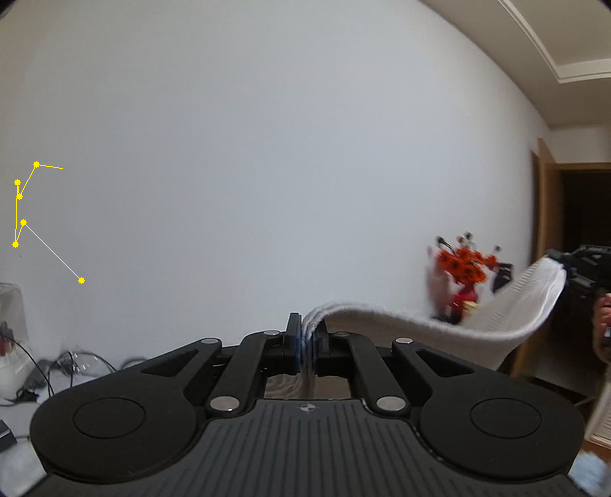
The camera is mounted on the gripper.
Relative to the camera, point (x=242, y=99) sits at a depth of 69.3 centimetres.
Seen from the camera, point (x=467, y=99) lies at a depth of 103.6 centimetres.
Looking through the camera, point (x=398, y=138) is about 90.0 centimetres away.
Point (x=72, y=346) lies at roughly 57.0 centimetres from the camera.
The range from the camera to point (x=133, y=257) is 63.4 centimetres.
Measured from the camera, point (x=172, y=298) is 69.1 centimetres away.
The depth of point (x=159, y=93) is 60.1 centimetres.
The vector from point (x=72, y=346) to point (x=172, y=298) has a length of 36.0 centimetres.
